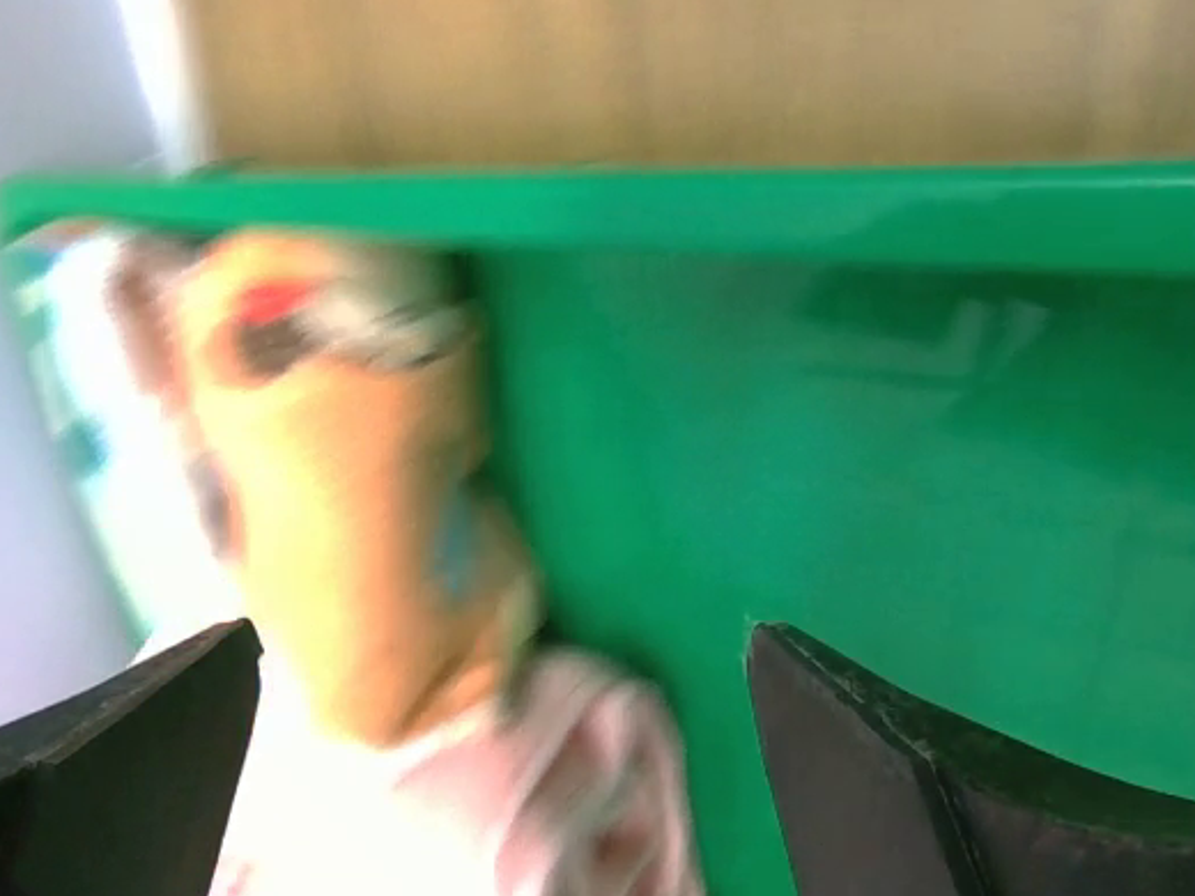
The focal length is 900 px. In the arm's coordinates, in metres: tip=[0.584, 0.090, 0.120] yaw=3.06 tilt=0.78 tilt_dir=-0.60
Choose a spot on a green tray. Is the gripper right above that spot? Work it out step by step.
Green tray: pixel (931, 419)
Spot straight below the gripper: (765, 459)
Gap right in the picture ≈ 0.035 m
Gap up in the picture ≈ 0.019 m
Picture right, in the arm's axes = (cos(yaw), sin(yaw)) = (cos(3.06), sin(3.06)) = (-0.997, 0.082)
Picture up, in the arm's axes = (-sin(yaw), cos(yaw)) = (-0.082, -0.997)
Move = gap right · picture right + gap up · picture up = 0.035 · (-0.997, 0.082) + 0.019 · (-0.082, -0.997) = (-0.036, -0.016) m
Goal = tip + move = (0.584, 0.090) + (-0.036, -0.016) = (0.548, 0.074) m
Distance to move = √((-0.036)² + (-0.016)²) = 0.039 m
Lined up (within 0.02 m)? 0.039 ≥ 0.02, so no
